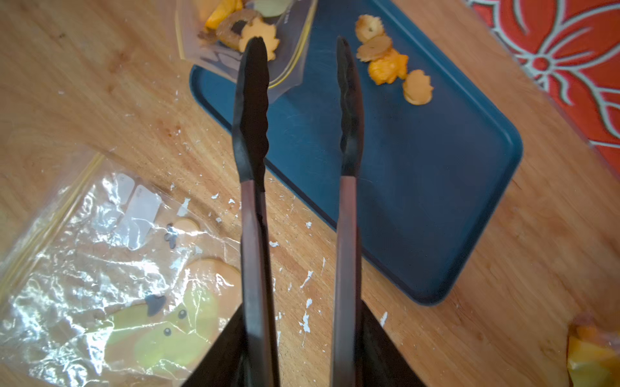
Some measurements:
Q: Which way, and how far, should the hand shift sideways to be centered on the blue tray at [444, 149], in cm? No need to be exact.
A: 19 cm right.
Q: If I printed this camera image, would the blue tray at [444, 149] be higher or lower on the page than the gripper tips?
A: Higher.
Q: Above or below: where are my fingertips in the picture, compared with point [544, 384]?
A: Above.
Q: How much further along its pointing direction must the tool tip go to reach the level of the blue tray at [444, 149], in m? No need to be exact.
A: 0.22 m.
